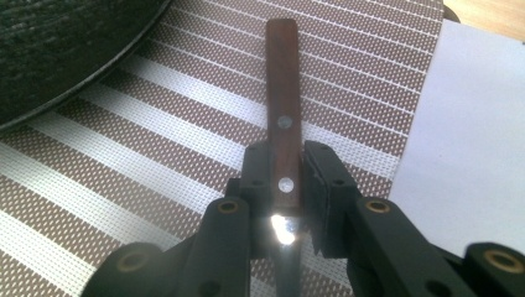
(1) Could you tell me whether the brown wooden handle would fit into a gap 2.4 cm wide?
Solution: yes
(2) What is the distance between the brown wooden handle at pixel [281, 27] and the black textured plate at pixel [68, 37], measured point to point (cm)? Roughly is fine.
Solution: 10 cm
